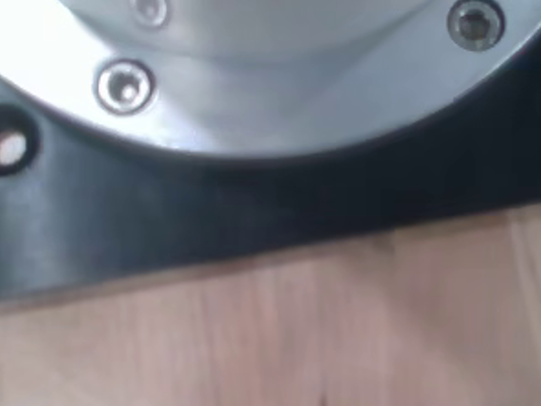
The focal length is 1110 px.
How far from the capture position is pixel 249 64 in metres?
0.167

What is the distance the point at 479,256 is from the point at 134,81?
0.060 m

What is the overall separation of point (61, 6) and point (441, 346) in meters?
0.078

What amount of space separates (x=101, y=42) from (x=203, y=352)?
0.165 ft

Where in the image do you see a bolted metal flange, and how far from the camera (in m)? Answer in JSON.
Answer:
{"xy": [264, 52], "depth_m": 0.164}

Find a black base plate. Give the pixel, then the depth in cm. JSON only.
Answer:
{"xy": [300, 189], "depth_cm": 17.5}

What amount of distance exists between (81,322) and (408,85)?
64 mm

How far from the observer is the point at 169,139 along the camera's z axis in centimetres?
16.7

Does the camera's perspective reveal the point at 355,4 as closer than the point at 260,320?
Yes

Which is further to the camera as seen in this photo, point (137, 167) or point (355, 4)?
point (137, 167)

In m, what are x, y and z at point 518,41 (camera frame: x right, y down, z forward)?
(0.037, -0.024, 0.165)

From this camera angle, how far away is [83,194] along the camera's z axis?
178 mm

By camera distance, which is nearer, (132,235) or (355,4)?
(355,4)

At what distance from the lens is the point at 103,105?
169 mm

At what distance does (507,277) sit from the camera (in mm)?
175

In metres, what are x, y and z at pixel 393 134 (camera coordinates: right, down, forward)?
(0.019, -0.010, 0.168)

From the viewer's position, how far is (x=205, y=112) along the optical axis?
0.167 m

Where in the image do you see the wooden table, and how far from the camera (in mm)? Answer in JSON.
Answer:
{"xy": [339, 383], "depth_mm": 175}

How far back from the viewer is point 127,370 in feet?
0.584

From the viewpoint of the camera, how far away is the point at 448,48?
0.543 ft
